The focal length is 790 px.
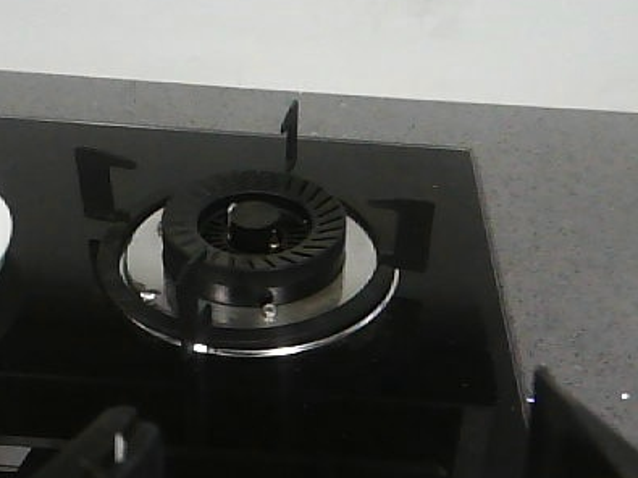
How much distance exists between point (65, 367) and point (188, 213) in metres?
0.12

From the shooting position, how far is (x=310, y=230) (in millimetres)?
474

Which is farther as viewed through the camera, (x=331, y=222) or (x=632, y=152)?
(x=632, y=152)

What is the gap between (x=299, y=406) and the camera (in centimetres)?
39.2

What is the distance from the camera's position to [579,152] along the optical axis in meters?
0.64

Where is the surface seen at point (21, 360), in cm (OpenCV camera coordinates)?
(-15.2, 6.2, 41.0)

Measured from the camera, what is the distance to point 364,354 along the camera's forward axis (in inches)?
16.72

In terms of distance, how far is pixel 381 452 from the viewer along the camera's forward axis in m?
0.37

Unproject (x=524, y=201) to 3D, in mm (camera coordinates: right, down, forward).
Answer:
(149, -28, 577)

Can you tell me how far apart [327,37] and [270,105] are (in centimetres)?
7.8

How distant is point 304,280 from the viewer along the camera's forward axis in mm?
443

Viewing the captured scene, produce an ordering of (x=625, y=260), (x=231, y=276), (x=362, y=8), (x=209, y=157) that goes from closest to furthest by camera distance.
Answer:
(x=231, y=276)
(x=625, y=260)
(x=209, y=157)
(x=362, y=8)

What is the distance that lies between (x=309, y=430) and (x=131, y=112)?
377 millimetres

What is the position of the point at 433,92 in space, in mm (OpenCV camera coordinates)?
(104, -133, 723)

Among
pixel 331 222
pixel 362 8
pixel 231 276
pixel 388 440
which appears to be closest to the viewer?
pixel 388 440

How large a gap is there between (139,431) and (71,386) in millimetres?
316

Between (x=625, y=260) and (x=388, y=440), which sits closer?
(x=388, y=440)

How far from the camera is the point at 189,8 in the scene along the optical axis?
0.68 metres

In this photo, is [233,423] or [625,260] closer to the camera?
[233,423]

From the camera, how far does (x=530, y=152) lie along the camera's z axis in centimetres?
63.9

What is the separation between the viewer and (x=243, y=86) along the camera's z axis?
0.72 metres

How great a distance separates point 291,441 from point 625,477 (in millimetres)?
300

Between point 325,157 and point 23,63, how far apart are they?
30.7 cm
